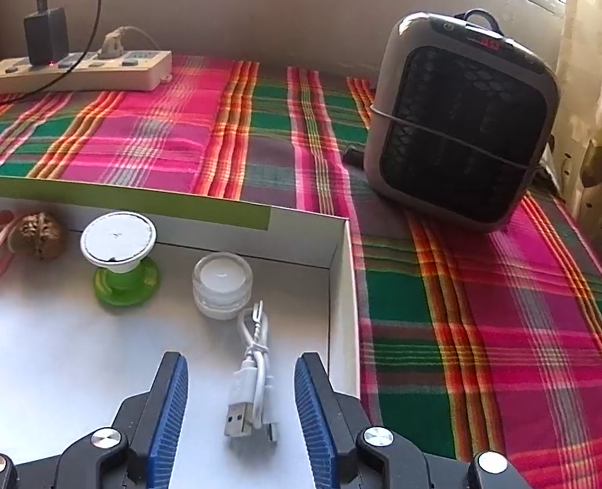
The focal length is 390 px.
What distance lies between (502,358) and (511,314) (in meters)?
0.037

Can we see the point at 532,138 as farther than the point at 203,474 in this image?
Yes

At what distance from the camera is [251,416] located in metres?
0.129

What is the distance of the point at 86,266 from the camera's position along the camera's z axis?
0.581 feet

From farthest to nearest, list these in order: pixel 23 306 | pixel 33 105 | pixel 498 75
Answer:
1. pixel 33 105
2. pixel 498 75
3. pixel 23 306

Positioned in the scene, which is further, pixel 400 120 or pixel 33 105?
pixel 33 105

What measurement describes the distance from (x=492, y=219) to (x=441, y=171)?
50 millimetres

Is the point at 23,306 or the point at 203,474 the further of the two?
the point at 23,306

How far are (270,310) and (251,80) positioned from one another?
0.321 m

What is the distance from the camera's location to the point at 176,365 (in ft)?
0.342

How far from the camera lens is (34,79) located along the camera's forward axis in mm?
333

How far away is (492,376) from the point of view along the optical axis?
0.176 m

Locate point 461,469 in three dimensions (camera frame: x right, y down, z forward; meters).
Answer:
(0.039, 0.050, 0.072)

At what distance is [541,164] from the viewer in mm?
354

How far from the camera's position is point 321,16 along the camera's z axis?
45.8 cm

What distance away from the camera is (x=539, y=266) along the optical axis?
0.838 ft

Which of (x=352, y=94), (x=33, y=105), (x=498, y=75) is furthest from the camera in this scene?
(x=352, y=94)

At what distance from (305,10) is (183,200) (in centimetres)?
40.7

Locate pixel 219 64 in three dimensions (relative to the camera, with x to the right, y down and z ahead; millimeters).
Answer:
(-95, -229, 445)

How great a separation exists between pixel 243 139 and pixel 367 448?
26.6 cm

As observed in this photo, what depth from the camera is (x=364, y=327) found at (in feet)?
0.610

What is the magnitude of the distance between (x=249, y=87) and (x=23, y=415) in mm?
374

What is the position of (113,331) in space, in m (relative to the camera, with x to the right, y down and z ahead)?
(-0.083, 0.039, 0.155)
